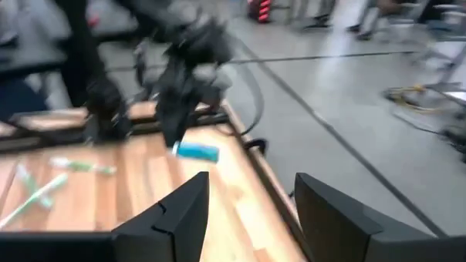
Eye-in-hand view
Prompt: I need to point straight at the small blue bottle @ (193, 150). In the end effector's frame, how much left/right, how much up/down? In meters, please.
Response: left: 0.070m, down: 0.109m

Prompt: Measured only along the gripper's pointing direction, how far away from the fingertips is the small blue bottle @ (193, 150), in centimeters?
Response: 29.0cm

